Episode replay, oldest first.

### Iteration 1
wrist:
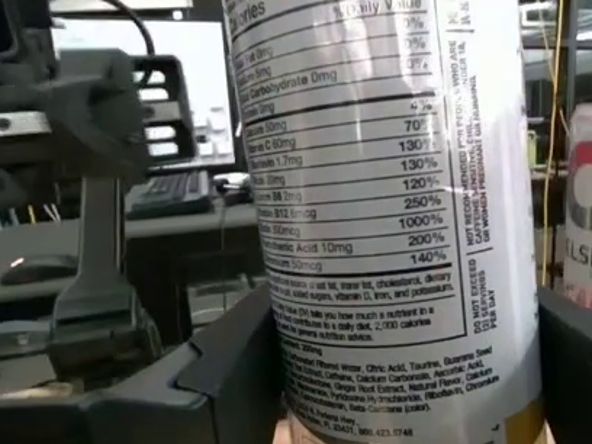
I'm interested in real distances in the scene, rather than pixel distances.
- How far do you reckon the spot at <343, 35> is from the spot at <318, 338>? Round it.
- About 0.05 metres.

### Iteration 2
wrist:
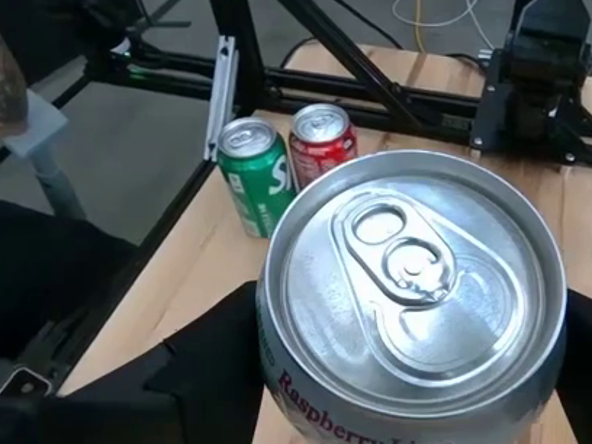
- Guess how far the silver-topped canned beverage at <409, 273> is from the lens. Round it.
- About 0.08 metres.
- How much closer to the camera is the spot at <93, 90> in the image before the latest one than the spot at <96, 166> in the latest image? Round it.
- 1.75 metres.

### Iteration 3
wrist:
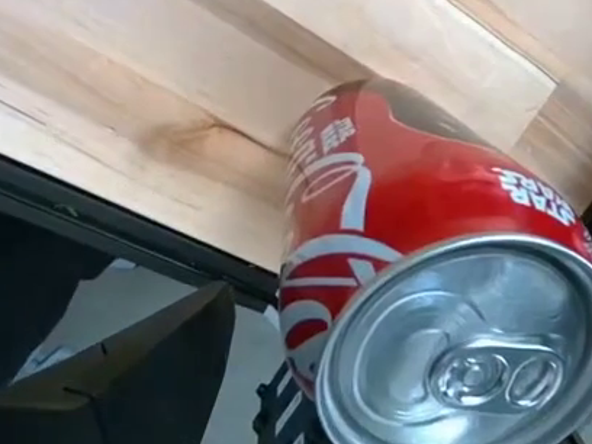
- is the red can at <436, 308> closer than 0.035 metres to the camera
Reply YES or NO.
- NO.

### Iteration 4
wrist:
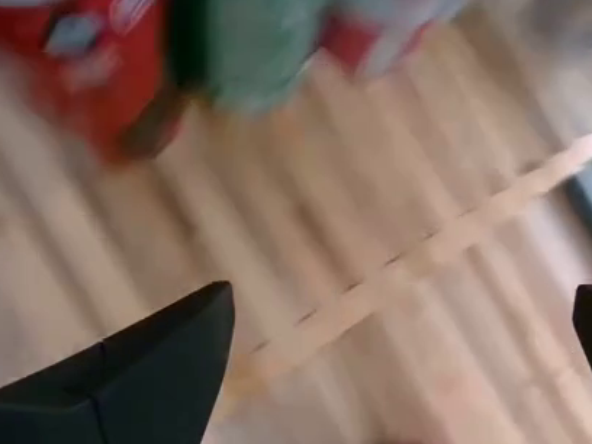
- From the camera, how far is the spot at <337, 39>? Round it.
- About 0.23 metres.
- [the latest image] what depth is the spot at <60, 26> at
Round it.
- About 0.13 metres.
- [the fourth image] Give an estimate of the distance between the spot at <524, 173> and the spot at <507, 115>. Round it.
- About 0.04 metres.
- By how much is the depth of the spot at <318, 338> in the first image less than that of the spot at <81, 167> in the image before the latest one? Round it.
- 0.12 metres.
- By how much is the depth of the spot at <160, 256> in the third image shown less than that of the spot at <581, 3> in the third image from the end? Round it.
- 0.21 metres.
